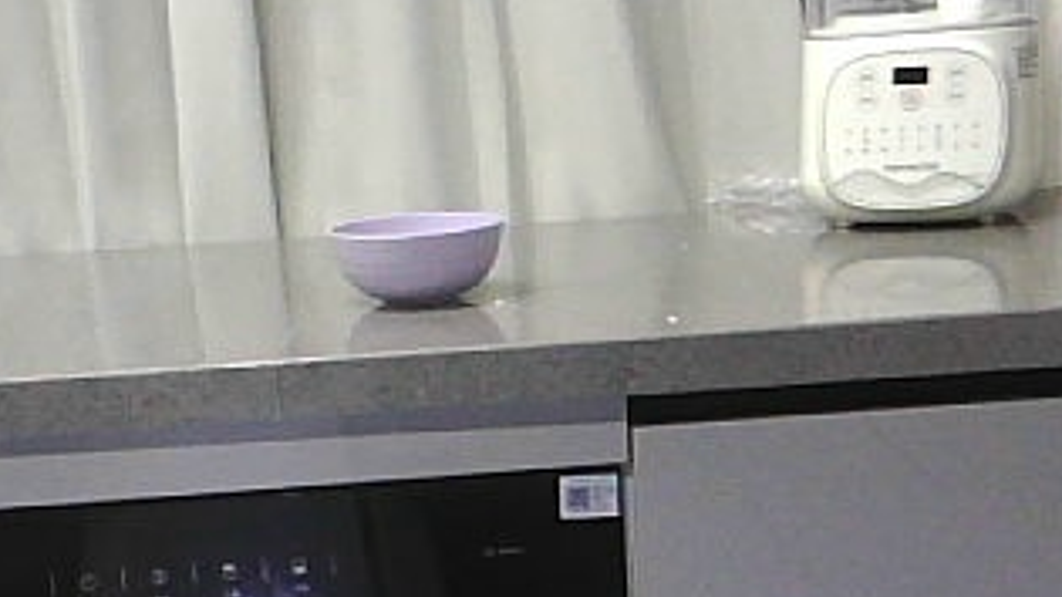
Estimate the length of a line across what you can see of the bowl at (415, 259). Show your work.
Real span ≈ 11.2 cm
Edge pixels: (338, 259), (493, 259)
Span in the image = 493 − 338 = 155 px
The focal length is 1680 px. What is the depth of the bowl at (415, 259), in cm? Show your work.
Distance from the camera = focal length × real span ÷ span in the image = 1680 × 11.2 ÷ 155 = 121.4 cm
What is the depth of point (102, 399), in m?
1.079
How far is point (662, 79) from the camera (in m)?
1.680
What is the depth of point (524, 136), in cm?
170.2
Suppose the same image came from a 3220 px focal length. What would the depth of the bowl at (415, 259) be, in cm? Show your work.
Distance from the camera = focal length × real span ÷ span in the image = 3220 × 11.2 ÷ 155 = 232.7 cm
